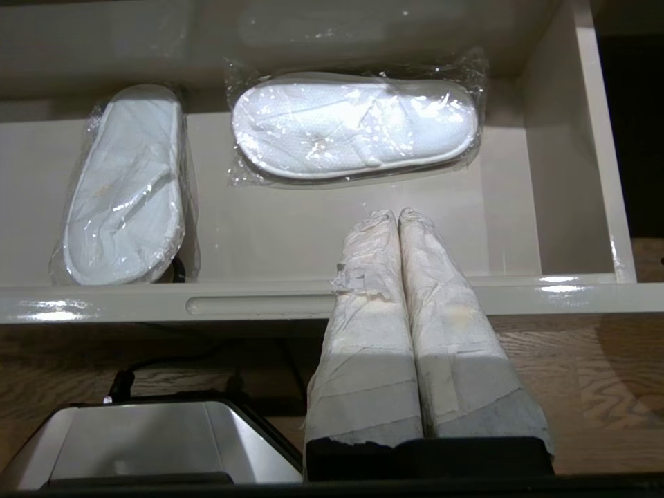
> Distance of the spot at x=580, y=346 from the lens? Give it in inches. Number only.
32.2
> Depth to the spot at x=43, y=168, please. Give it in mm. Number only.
566
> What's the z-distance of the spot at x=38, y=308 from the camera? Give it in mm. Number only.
358
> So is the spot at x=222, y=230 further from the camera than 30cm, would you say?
Yes.
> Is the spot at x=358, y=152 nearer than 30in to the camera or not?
Yes.
